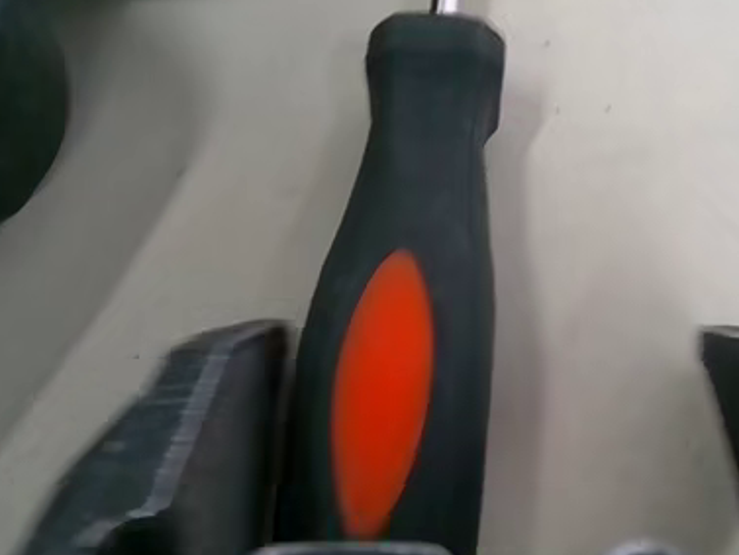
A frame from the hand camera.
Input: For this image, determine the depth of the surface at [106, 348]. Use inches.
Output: 4.5 in
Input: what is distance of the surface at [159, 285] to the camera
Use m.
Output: 0.118 m
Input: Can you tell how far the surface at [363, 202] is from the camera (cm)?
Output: 10.5 cm
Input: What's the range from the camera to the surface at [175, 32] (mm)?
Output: 140 mm
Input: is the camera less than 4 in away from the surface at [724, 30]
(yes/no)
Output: no
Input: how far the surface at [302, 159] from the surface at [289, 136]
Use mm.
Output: 5 mm
